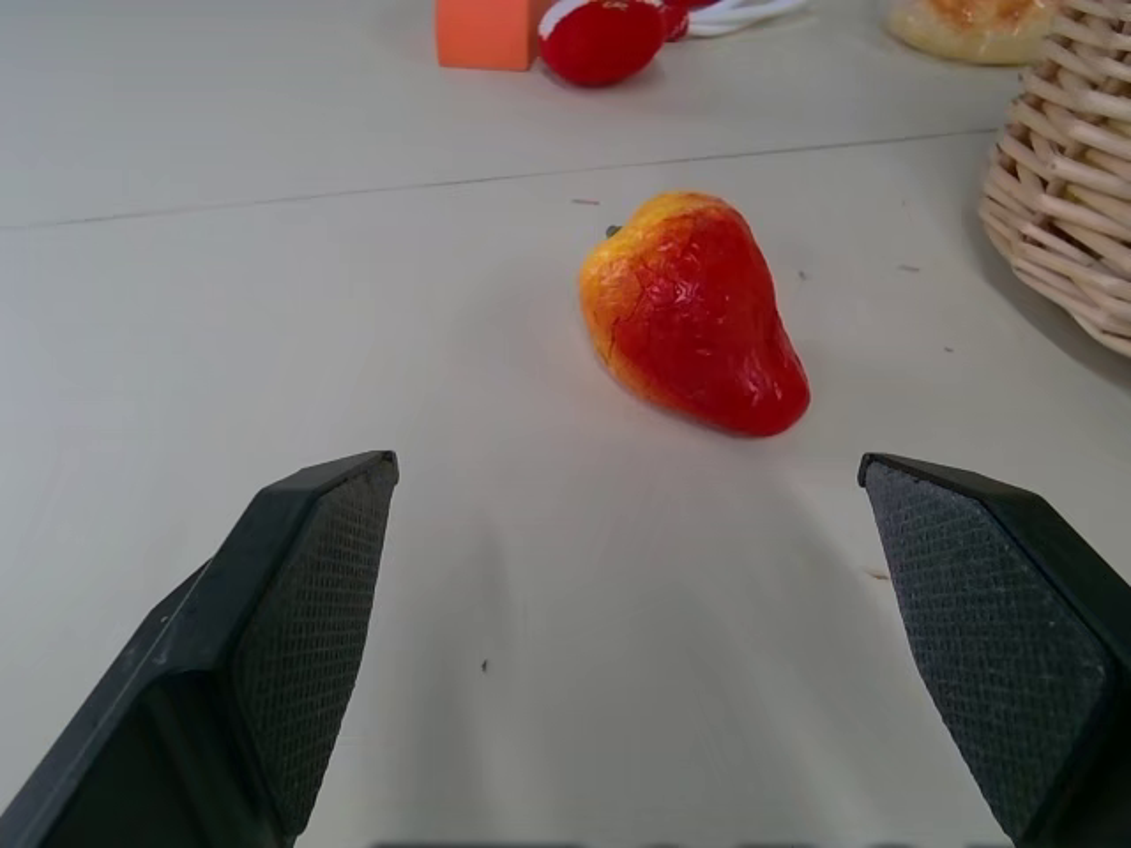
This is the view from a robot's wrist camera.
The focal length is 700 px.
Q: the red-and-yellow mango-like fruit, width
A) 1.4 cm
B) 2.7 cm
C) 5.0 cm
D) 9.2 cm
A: C
